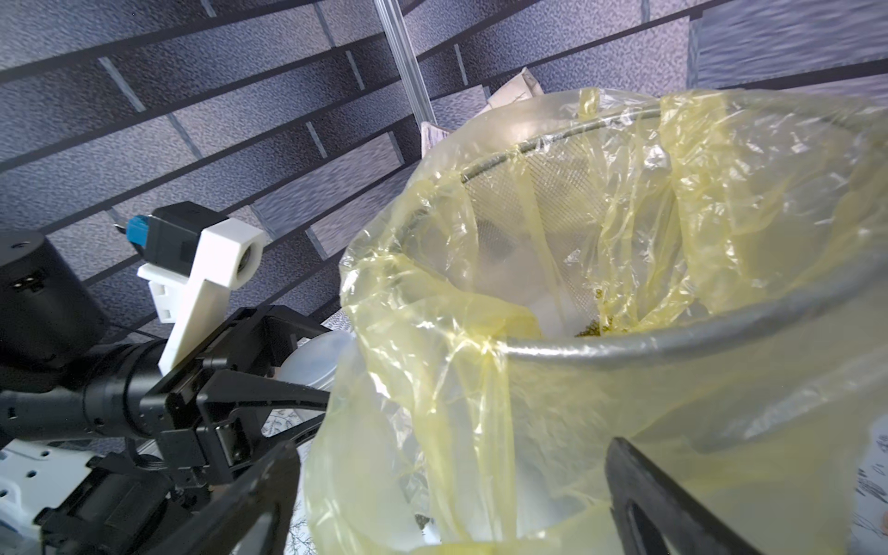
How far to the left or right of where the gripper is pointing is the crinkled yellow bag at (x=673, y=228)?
Right by 6.6 inches.
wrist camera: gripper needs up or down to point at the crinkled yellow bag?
Up.
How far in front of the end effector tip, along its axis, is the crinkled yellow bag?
Around 6.4 inches.
